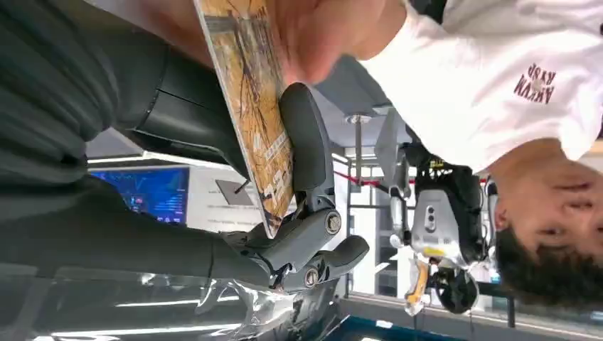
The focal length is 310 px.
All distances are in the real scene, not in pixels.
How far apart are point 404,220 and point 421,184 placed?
0.26m

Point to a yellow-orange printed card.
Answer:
(249, 100)

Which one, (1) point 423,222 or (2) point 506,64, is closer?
(2) point 506,64

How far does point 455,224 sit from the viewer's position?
4.871ft

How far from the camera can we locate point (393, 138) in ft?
11.63

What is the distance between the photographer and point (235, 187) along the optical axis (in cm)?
237.6

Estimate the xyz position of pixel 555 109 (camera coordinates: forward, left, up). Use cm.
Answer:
(54.0, -44.9, 11.3)

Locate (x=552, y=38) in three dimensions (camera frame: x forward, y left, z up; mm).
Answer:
(532, -438, 235)

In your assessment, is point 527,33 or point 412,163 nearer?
point 527,33

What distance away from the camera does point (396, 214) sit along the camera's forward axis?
73.97 inches

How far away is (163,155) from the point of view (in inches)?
37.25

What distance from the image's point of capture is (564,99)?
1.772 ft

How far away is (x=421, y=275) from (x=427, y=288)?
0.270 ft

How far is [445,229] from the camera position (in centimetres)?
151.8

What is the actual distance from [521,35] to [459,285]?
1.39 meters

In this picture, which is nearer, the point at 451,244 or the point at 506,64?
the point at 506,64

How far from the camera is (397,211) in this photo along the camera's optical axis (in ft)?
6.12

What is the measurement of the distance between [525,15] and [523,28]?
0.079 ft
